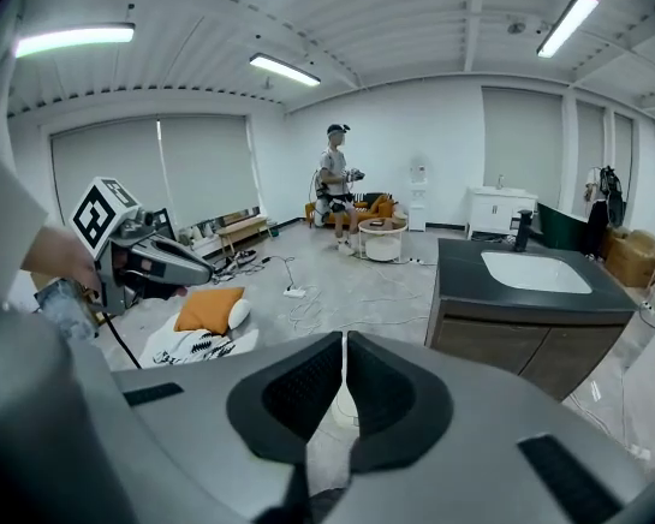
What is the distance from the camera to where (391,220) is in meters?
2.25

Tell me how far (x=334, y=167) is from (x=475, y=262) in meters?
1.89

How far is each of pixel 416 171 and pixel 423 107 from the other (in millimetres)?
1164

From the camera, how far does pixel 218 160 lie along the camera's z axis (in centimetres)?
298.5

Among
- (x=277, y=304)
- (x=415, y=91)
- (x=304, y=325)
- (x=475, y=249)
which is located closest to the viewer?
(x=475, y=249)

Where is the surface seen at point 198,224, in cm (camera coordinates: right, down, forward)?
(-229.4, -62.7, 288.6)

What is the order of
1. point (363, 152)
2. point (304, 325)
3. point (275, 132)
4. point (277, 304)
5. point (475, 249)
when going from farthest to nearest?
point (275, 132) > point (363, 152) > point (277, 304) > point (304, 325) > point (475, 249)

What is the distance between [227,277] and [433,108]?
4.10 m

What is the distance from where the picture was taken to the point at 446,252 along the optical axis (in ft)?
2.14

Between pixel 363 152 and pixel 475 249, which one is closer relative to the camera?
pixel 475 249

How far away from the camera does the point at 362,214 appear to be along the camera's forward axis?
297.3 cm

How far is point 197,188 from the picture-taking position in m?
2.83

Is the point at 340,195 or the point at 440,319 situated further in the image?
the point at 340,195

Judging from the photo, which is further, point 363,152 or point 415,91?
point 363,152

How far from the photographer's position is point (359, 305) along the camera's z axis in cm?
156.3

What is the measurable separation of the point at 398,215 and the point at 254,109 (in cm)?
378.6

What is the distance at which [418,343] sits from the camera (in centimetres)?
110.6

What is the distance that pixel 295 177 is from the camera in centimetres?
430.3

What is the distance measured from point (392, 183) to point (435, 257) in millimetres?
1790

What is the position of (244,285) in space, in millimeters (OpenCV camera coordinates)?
(-992, 287, 2115)

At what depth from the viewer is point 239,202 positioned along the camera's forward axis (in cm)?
359.7

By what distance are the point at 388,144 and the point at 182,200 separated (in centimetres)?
382.2

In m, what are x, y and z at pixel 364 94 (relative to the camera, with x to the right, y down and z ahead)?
(0.627, -3.158, 2.577)
